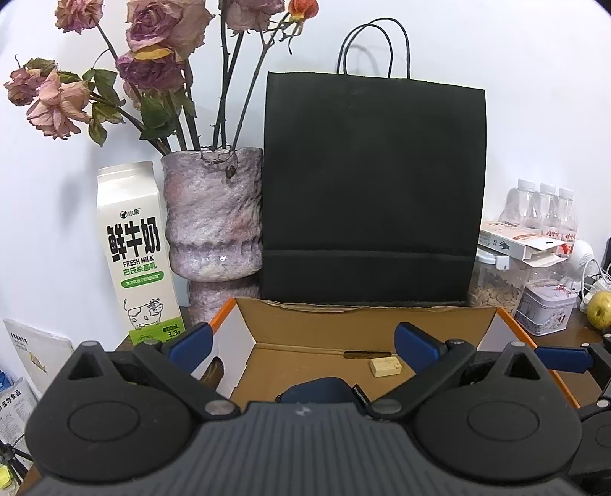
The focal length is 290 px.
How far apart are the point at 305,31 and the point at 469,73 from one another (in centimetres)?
26.2

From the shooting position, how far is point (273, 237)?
12.20 inches

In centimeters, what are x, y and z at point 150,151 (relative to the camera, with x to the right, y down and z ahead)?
(-24.5, -16.4, 38.6)

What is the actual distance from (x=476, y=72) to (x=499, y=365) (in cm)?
46.8

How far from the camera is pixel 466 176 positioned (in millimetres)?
268

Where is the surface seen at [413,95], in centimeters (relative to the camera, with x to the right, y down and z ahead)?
(11.7, -17.0, 25.4)

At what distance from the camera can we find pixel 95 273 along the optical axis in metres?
0.46

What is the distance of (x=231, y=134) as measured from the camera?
0.37 meters

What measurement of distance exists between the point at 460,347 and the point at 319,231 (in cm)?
23.0

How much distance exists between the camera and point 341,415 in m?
0.06

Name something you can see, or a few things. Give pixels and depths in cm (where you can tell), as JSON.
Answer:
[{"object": "dark blue pouch", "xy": [317, 389], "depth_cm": 23.9}, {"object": "yellow-green fruit", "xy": [600, 309]}, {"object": "cardboard box", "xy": [344, 317], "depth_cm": 31.2}]

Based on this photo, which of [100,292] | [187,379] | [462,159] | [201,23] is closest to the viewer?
[187,379]

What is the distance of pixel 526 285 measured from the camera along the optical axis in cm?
34.9

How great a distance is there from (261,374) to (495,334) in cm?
27.9

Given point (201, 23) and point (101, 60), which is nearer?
point (201, 23)

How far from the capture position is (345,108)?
26.8cm

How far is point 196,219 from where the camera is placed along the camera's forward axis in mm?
286

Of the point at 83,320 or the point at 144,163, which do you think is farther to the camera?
the point at 83,320
